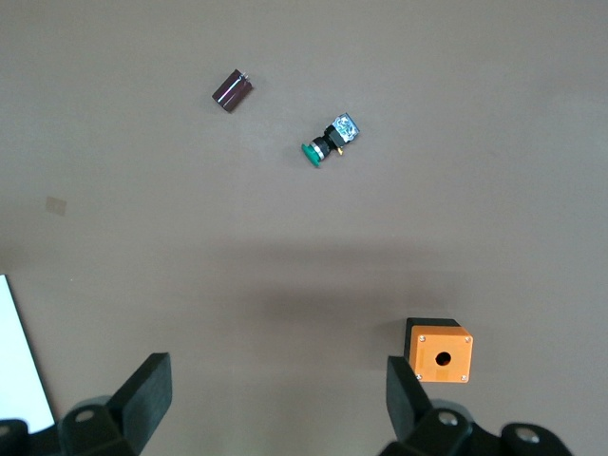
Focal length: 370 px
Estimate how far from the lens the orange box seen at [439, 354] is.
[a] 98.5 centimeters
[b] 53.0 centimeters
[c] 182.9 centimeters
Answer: [b] 53.0 centimeters
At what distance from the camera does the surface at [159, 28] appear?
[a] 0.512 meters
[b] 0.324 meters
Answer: [a] 0.512 meters
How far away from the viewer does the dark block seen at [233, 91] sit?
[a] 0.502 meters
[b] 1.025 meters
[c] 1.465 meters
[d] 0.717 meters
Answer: [a] 0.502 meters
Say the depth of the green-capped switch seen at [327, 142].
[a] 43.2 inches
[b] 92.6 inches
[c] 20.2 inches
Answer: [c] 20.2 inches
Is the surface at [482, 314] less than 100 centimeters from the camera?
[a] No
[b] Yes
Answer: [b] Yes
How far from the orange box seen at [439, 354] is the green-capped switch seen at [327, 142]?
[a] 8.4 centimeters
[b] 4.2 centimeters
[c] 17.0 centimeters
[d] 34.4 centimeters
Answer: [d] 34.4 centimeters
